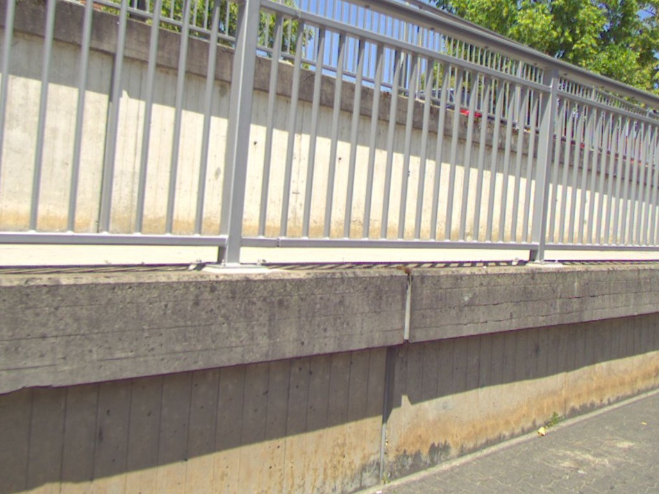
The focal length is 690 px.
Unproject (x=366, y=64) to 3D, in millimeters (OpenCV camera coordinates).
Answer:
(177, -843, 3271)

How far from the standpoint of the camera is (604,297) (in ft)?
15.7

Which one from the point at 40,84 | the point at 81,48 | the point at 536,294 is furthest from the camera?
the point at 81,48

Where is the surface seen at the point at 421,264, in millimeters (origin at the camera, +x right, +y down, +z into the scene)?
(495, 90, 3755)

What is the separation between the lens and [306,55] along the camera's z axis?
305 cm

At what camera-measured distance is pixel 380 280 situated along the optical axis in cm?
323

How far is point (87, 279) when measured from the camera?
2276mm

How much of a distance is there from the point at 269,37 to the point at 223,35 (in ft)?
0.72

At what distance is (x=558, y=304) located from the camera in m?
4.34

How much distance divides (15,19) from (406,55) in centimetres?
192

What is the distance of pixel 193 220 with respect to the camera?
22.2 ft

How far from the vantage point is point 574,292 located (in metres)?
4.47

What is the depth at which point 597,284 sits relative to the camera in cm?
469

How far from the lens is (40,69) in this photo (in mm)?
5582

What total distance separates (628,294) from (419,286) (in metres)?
2.31

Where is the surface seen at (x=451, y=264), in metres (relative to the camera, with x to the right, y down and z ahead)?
(0.67, 0.09, 3.85)

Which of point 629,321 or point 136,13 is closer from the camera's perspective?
point 136,13

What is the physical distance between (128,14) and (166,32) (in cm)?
16

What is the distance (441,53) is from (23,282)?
8.24 feet

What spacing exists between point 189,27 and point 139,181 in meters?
3.87

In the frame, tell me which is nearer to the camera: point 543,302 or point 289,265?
point 289,265

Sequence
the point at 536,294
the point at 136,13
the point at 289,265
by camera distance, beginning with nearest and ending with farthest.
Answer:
the point at 136,13 → the point at 289,265 → the point at 536,294

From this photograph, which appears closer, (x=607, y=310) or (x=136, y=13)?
(x=136, y=13)
